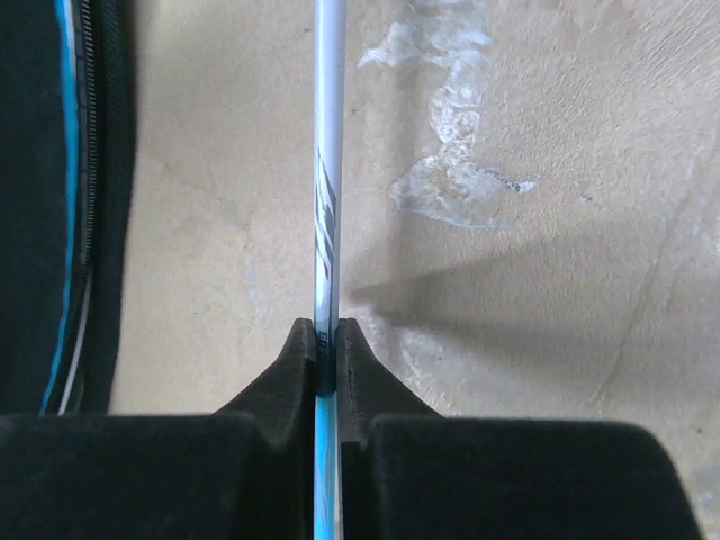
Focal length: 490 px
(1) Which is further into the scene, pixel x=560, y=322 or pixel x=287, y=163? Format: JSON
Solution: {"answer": "pixel x=287, y=163"}
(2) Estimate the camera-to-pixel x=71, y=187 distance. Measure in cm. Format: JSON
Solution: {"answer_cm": 19.4}
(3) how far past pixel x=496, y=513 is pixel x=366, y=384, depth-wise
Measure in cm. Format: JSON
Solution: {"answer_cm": 6.2}
